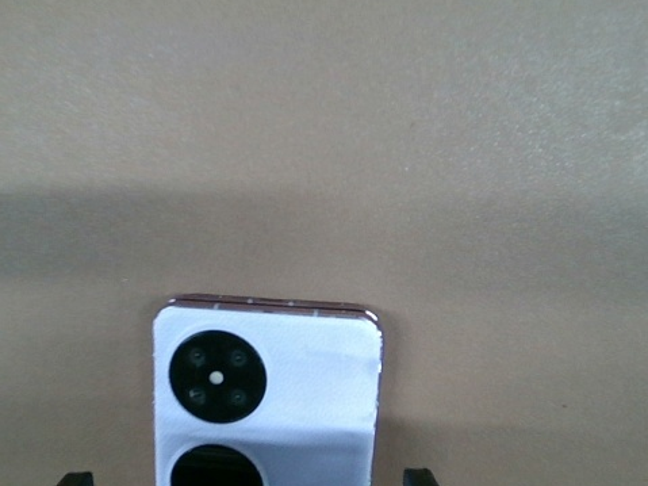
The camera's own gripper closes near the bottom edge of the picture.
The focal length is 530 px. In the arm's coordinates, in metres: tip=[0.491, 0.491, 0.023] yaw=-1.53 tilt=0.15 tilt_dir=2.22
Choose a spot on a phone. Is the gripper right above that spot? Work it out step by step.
Phone: pixel (263, 431)
Going straight down, the gripper lands at: (252, 473)
Gap right in the picture ≈ 0.004 m
Gap up in the picture ≈ 0.015 m
Picture right, in the arm's axes = (cos(yaw), sin(yaw)) = (cos(-1.53), sin(-1.53)) = (0.041, -0.999)
Picture up, in the arm's axes = (-sin(yaw), cos(yaw)) = (0.999, 0.041)
Move = gap right × picture right + gap up × picture up = 0.004 × (0.041, -0.999) + 0.015 × (0.999, 0.041) = (0.015, -0.003) m
New position = tip + move = (0.491, 0.491) + (0.015, -0.003) = (0.506, 0.488) m
Distance to move = √(0.015² + (-0.003)²) = 0.015 m
Lined up (within 0.02 m)? 0.015 < 0.02, so yes
